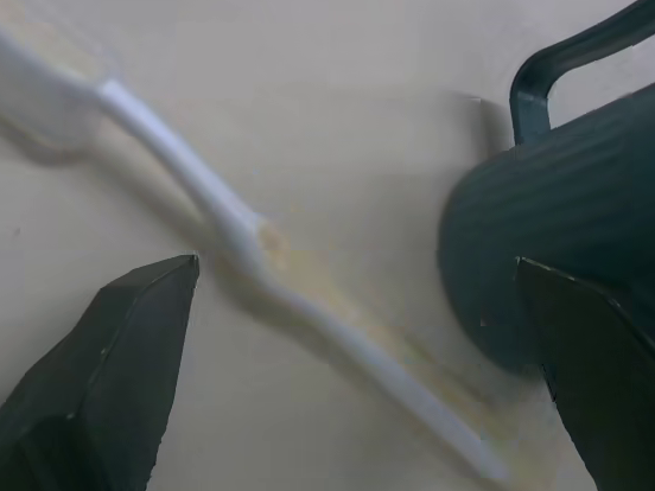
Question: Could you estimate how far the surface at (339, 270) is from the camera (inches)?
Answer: 4.6 inches

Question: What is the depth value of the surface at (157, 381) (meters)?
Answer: 0.076 meters

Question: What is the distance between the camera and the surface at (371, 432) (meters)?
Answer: 0.111 meters

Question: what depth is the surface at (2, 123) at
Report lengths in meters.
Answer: 0.092 meters

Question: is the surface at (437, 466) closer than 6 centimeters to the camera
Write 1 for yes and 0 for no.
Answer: 0

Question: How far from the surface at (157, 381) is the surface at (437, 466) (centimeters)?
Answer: 7.5 centimeters

